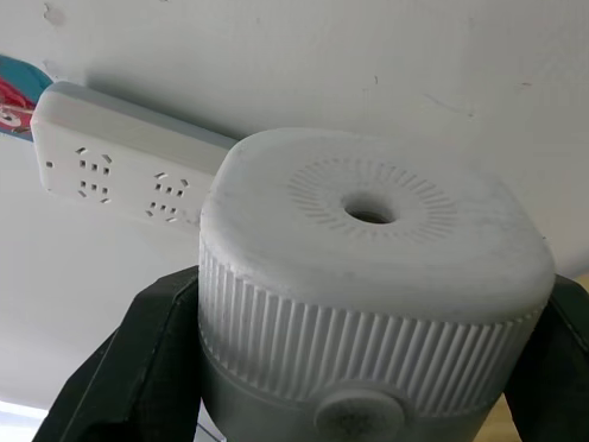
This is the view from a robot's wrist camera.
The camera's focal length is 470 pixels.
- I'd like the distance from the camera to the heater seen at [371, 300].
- It's 2.4 in away.
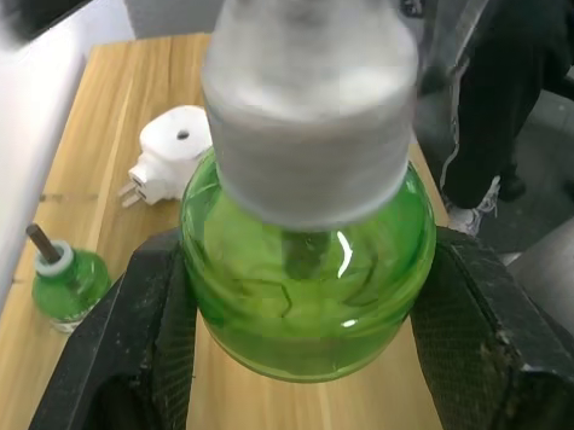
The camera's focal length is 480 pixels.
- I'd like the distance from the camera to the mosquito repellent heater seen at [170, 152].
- It's 12.2 in away.
